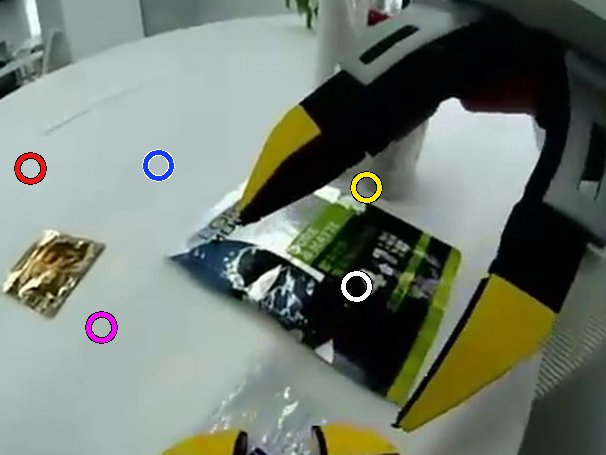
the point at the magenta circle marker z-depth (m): 0.146
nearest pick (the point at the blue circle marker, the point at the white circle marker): point at the white circle marker
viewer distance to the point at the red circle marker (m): 0.269
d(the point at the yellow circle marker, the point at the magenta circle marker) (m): 0.209
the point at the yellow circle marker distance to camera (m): 0.254
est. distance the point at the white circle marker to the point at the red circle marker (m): 0.359
